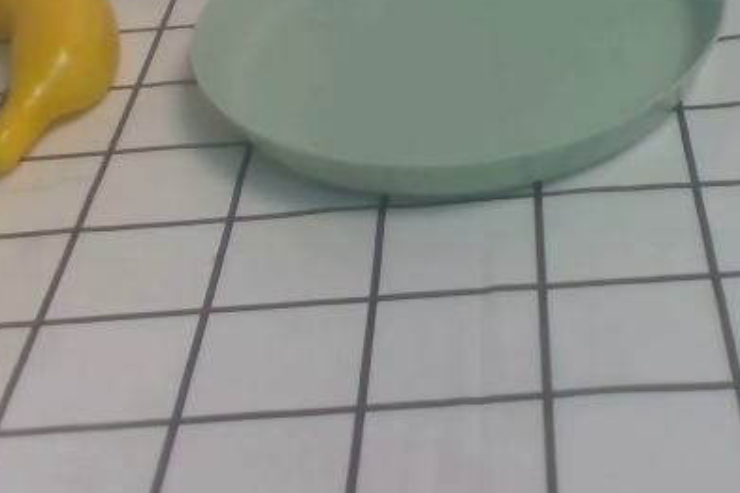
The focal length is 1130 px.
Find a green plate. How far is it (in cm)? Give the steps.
Position in the image: (458, 38)
Opposite edges: (194, 40), (712, 40)
Size in pixels = 712 - 194 = 518 px
Physical size ≈ 18.0 cm
Distance = focal length * physical size / size in pixels = 1130 * 18.0 / 518 = 39.3 cm
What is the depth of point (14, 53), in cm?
38.9
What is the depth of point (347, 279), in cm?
32.4
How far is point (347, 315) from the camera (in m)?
0.312
